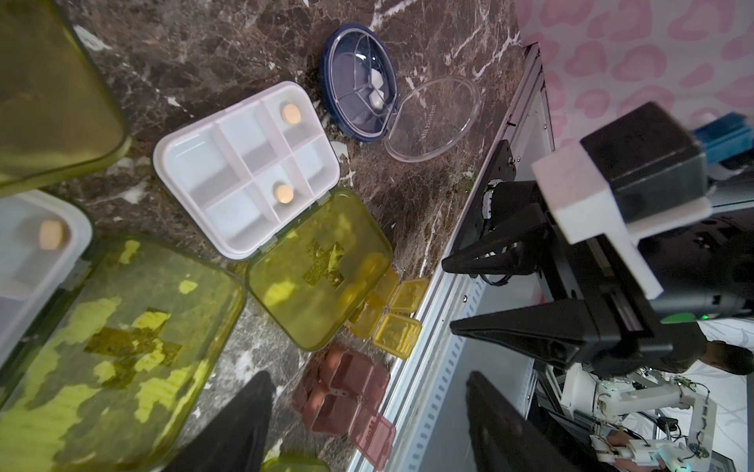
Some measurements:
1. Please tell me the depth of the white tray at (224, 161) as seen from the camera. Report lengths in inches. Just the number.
5.4
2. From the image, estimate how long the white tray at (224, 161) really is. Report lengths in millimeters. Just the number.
93
